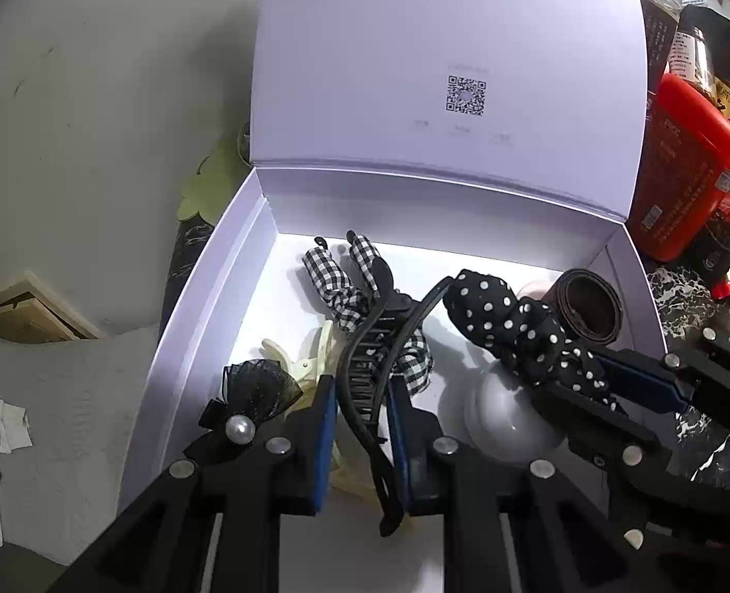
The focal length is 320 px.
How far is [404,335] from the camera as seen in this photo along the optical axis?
13.0 cm

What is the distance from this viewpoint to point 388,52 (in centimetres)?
12.2

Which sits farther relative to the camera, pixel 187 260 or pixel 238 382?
pixel 187 260

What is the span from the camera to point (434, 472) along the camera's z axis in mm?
71

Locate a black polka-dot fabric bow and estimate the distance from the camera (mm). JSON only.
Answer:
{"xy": [497, 309], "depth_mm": 112}

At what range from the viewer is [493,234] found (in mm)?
173

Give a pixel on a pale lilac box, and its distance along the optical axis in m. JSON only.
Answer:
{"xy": [207, 299], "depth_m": 0.135}

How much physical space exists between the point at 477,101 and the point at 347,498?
0.645ft

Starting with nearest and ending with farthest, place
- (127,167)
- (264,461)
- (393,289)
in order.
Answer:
1. (264,461)
2. (393,289)
3. (127,167)

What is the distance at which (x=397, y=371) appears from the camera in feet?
0.44

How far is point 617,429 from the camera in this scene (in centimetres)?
7.1

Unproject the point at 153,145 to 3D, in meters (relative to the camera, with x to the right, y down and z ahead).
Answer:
(-0.231, -0.166, 0.264)

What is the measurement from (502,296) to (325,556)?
13.8 centimetres

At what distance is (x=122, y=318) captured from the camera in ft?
1.67

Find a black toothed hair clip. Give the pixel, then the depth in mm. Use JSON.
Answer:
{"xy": [368, 361], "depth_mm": 132}

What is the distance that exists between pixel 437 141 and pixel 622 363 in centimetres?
13.0

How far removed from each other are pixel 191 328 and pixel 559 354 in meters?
0.15

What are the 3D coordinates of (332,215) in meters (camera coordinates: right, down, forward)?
(-0.019, -0.048, 0.183)

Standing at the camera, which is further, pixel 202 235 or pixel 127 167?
pixel 127 167

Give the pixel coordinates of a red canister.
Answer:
(684, 184)

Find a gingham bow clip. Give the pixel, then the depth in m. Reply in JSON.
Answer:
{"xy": [339, 283], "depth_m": 0.162}

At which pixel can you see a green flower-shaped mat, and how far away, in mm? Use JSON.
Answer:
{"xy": [212, 184], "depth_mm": 241}

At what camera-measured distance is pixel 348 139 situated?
0.483 feet
